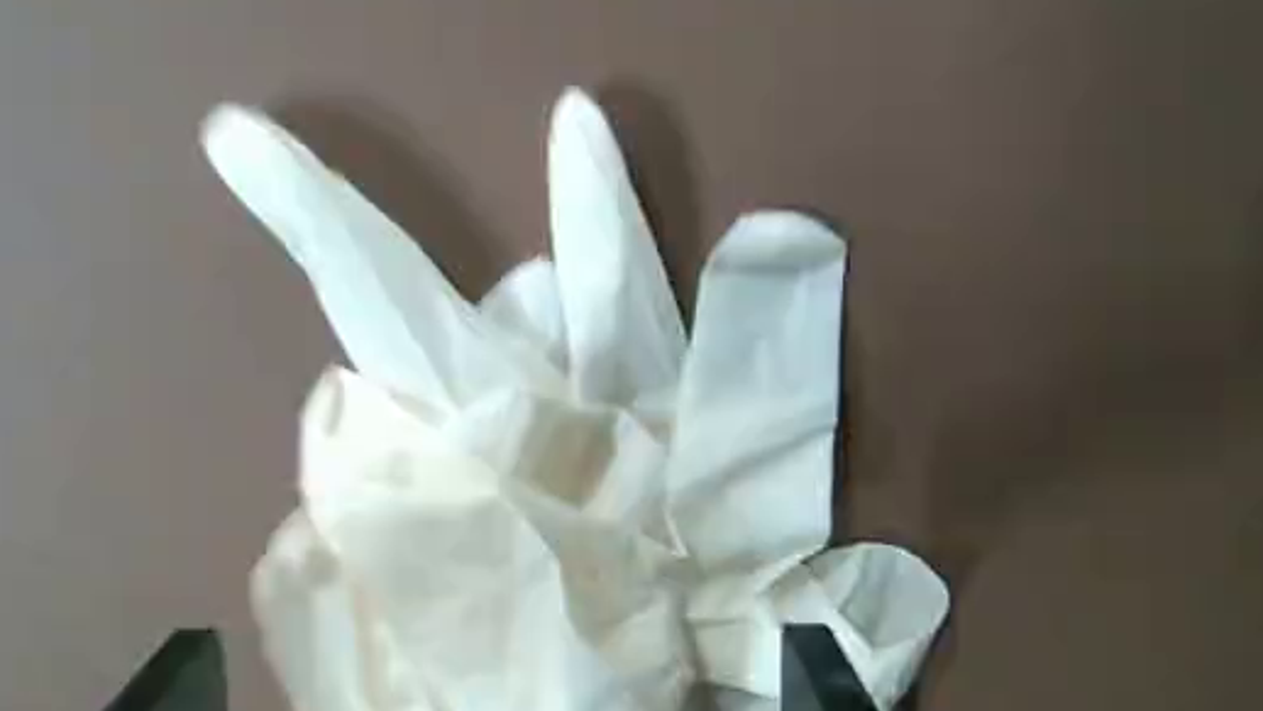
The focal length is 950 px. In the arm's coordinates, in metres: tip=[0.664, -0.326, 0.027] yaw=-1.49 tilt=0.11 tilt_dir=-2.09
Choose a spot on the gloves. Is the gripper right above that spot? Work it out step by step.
Gloves: at (536, 543)
Where the gripper would land: (510, 636)
Offset right in the image ≈ 0.004 m
Offset up in the image ≈ 0.016 m
Image right, in the arm's axes = (cos(yaw), sin(yaw)) = (cos(-1.49), sin(-1.49)) = (0.081, -0.997)
Image up, in the arm's axes = (-sin(yaw), cos(yaw)) = (0.997, 0.081)
Move = offset right × image right + offset up × image up = 0.004 × (0.081, -0.997) + 0.016 × (0.997, 0.081) = (0.016, -0.003) m
New position = tip + move = (0.664, -0.326) + (0.016, -0.003) = (0.680, -0.329) m
Length of the move = √(0.016² + (-0.003)²) = 0.016 m
Lined up (within 0.02 m)? 0.016 < 0.02, so yes
